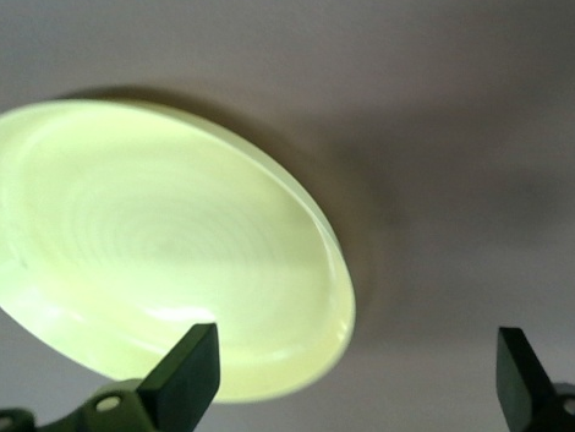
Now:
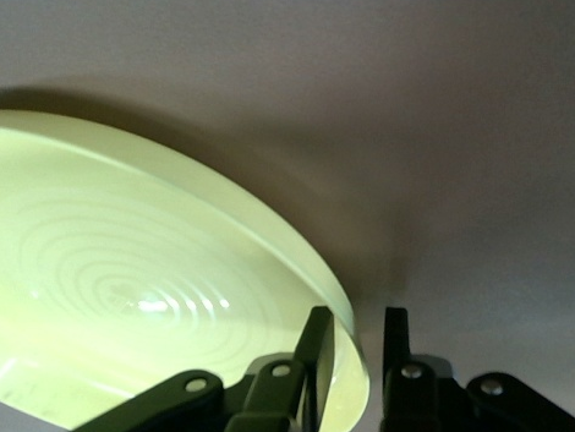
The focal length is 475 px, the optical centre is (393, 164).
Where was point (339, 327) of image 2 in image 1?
[333, 272]
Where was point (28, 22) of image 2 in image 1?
[141, 43]
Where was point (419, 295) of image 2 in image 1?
[392, 247]
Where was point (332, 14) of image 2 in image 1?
[341, 43]
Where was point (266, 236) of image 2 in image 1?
[289, 190]
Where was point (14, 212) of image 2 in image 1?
[98, 179]
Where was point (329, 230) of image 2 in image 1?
[330, 194]
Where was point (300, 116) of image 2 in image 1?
[316, 109]
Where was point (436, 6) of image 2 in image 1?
[404, 40]
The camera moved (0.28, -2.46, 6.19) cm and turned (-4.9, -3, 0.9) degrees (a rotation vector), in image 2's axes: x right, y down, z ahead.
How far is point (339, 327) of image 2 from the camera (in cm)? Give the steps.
Same point in image 1: (333, 272)
Lens distortion: small
With the camera's turn undone = (333, 272) rotated by (4.9, 3, -0.9) degrees = (360, 230)
Disparity in y = 230 - 327 = -97 px
Pixels from centre = 230 - 164 = 66 px
Depth = (focal length · move down - pixels from centre · move ahead) / disparity = (475 · (-2.46) - 66 · 6.19) / (-97) = (-1168.5 - 408.54) / (-97) = -1577.04 / (-97) = 16.3 cm
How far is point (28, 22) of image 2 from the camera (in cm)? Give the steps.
Same point in image 1: (141, 43)
Lens distortion: small
With the camera's turn undone = (141, 43) rotated by (4.9, 3, -0.9) degrees = (164, 6)
Disparity in x = 164 - 28 = 136 px
Pixels from centre = 164 - 393 = -229 px
Depth = (focal length · move right - pixels from centre · move ahead) / disparity = (475 · 0.28 - (-229) · 6.19) / 136 = (133 - (-1417.51)) / 136 = 1550.51 / 136 = 11.4 cm
